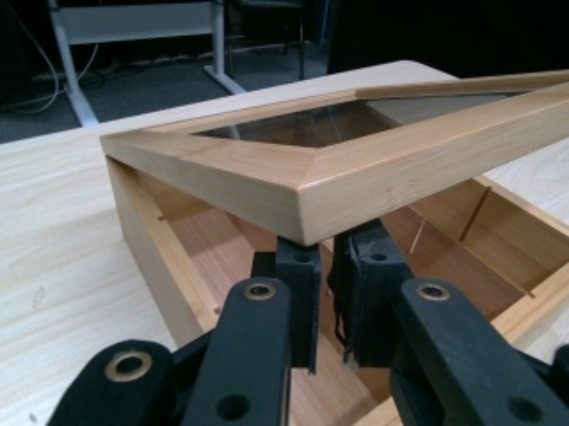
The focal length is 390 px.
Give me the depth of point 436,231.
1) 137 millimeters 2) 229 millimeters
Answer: 2)
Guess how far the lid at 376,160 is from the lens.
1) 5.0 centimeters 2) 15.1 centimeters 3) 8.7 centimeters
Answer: 3)
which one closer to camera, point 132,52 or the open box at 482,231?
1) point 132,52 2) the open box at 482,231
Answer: 2)
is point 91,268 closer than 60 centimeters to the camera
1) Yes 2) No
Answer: 1)
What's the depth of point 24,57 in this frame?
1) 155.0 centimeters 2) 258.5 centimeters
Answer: 1)
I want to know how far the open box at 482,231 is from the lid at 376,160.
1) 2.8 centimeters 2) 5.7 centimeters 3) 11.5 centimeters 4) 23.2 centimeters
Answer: 4)
